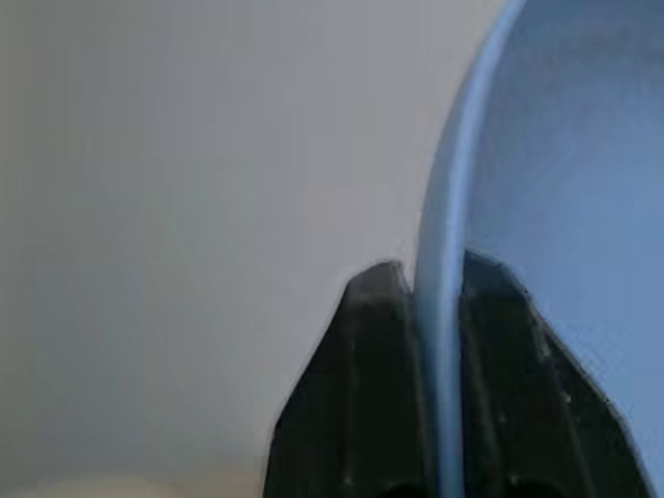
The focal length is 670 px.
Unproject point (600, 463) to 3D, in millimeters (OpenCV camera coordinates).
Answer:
(25, 20, 61)

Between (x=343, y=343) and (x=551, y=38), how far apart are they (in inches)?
3.42

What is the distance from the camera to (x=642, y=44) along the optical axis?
0.147m

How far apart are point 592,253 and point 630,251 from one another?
0.042 feet

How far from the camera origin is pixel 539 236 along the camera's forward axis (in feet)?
0.394

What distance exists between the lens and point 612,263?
0.424 feet

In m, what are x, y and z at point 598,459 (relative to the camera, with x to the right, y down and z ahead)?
(0.025, 0.020, 0.061)

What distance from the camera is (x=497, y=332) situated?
69mm

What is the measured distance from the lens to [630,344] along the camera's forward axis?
0.129m

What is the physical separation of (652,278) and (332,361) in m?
0.096

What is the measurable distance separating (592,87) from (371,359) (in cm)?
9.7

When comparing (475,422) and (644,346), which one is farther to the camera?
(644,346)

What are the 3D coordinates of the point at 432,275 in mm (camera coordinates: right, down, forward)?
(11, 3, 74)

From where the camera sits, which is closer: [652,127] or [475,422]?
[475,422]

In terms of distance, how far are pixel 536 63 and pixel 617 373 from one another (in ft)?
0.201

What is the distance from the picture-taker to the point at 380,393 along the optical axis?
0.064 meters

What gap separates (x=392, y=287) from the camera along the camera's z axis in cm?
7.5

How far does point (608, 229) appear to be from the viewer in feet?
0.429

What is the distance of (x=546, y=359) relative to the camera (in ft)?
0.219
